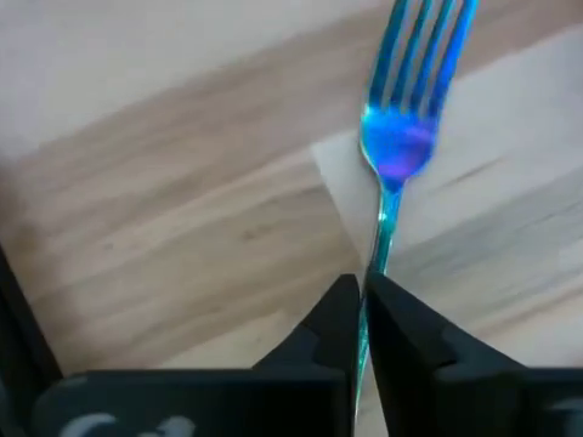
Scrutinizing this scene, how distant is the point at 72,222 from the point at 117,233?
0.050ft

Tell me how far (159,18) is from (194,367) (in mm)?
117

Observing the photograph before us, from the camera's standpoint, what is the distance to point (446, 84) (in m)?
0.128

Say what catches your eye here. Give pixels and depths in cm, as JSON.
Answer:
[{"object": "fork", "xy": [400, 140], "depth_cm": 12.6}]

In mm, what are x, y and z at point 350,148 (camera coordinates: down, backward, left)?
(-24, -132, -20)

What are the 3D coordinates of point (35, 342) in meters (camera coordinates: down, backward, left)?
(0.040, -0.132, 0.081)

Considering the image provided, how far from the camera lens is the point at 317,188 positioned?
0.132 meters

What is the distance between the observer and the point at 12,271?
13.6cm

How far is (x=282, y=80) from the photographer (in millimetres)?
134

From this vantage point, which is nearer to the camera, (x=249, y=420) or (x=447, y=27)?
(x=249, y=420)

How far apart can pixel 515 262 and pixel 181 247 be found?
11.3 cm

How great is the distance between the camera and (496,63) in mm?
131

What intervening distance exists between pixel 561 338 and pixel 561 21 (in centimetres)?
11.1

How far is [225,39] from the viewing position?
0.135 meters

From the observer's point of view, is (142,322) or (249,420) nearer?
(249,420)

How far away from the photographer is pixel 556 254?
128 mm

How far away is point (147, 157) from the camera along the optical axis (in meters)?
0.135
